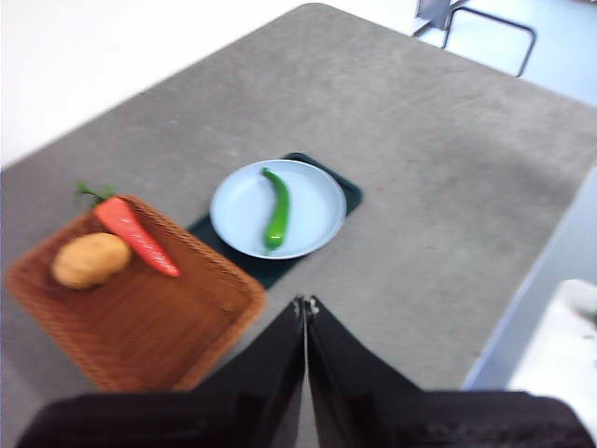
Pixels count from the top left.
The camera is 0.508 meters above the table.
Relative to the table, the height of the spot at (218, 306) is 0.016 meters.
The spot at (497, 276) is 0.000 meters above the table.
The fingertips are 0.388 meters off the table.
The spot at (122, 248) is 0.050 meters above the table.
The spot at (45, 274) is 0.034 meters above the table.
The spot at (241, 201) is 0.000 meters above the table.
